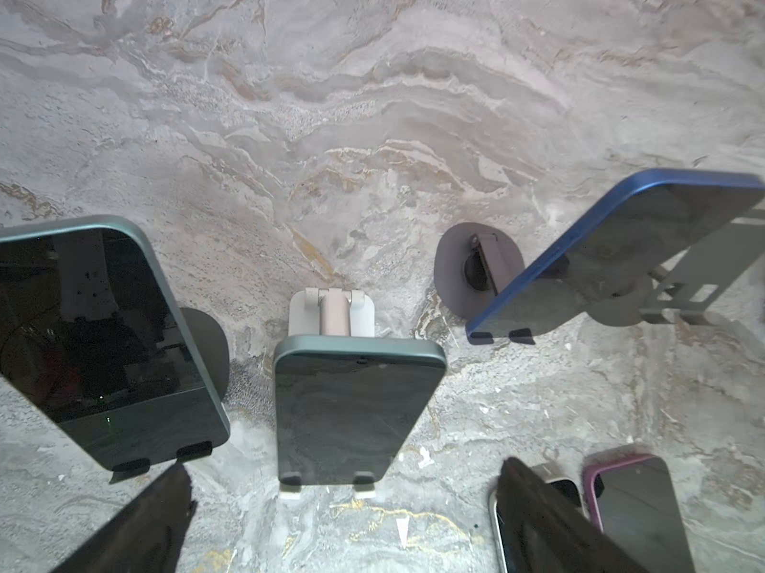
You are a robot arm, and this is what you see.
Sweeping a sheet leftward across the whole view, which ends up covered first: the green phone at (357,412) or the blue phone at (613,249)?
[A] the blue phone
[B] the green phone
[A]
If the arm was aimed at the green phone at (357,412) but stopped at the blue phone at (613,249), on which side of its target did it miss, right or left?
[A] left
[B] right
[B]
